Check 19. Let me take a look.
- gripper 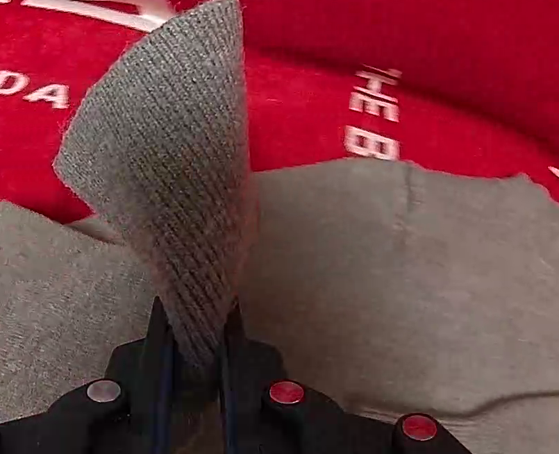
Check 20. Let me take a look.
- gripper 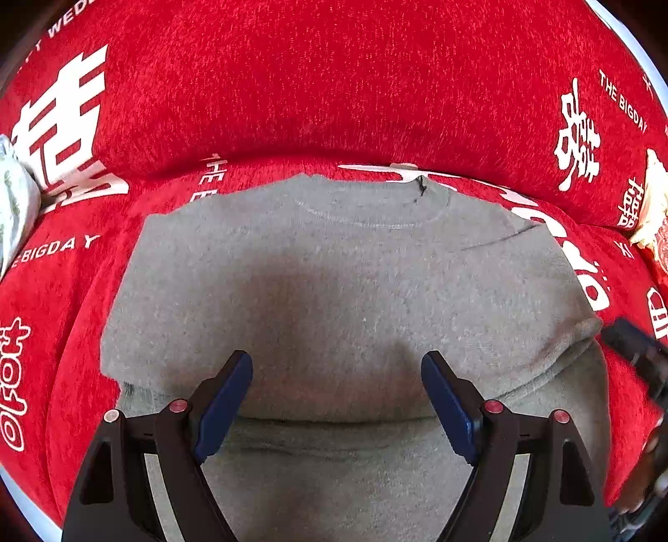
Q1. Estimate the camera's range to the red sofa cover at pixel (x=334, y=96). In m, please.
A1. 0.215

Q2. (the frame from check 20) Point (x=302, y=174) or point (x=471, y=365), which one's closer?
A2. point (x=471, y=365)

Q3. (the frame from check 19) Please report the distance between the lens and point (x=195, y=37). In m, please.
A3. 0.096

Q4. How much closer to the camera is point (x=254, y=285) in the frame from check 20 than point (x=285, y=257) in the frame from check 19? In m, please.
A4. 0.026

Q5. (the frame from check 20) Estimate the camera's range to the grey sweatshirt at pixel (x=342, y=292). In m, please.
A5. 0.175

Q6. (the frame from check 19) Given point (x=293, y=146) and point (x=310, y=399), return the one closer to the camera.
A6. point (x=310, y=399)

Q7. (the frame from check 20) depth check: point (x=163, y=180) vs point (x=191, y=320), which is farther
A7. point (x=163, y=180)

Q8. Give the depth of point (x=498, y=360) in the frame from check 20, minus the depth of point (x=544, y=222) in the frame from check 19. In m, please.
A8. -0.098

